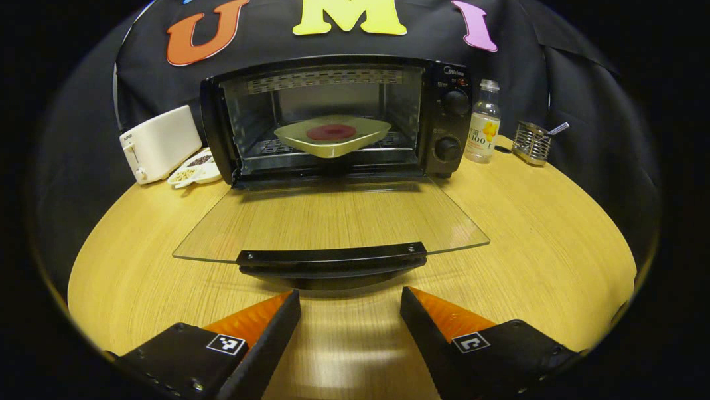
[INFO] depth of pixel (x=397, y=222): 0.231 m
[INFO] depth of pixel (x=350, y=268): 0.139 m
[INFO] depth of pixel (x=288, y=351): 0.110 m
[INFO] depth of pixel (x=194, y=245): 0.199 m
